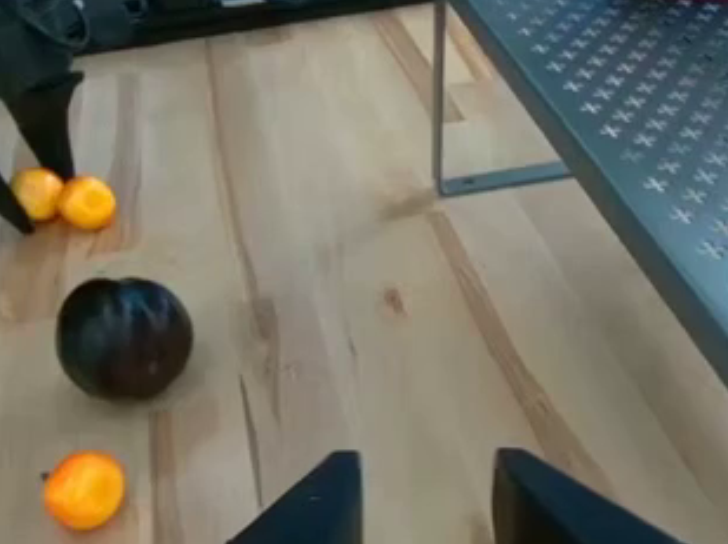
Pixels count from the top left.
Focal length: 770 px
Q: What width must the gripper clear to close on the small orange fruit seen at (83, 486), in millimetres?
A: Close to 30mm.
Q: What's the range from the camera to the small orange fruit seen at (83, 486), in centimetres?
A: Somewhere near 30.2cm.
